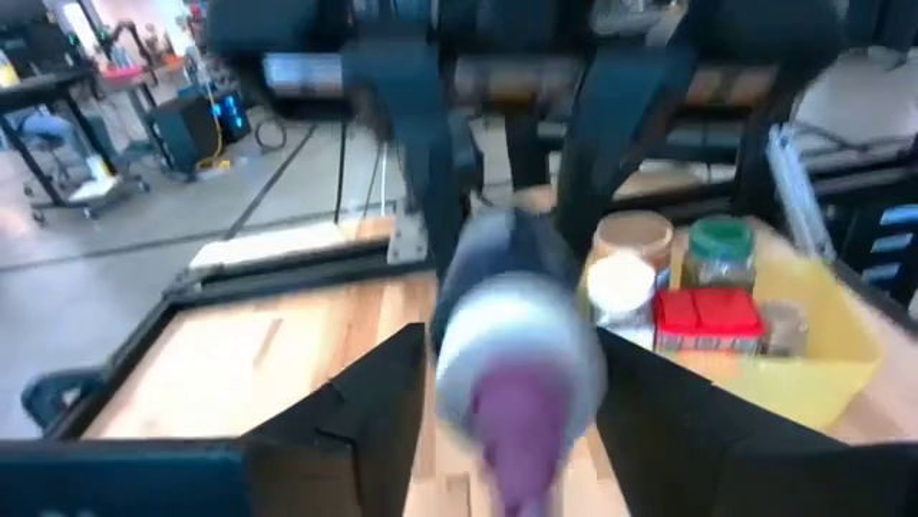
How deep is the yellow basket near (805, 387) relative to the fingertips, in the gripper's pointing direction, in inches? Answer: 6.2 in
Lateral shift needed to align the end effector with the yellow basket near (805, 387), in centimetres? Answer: right: 21.1 cm
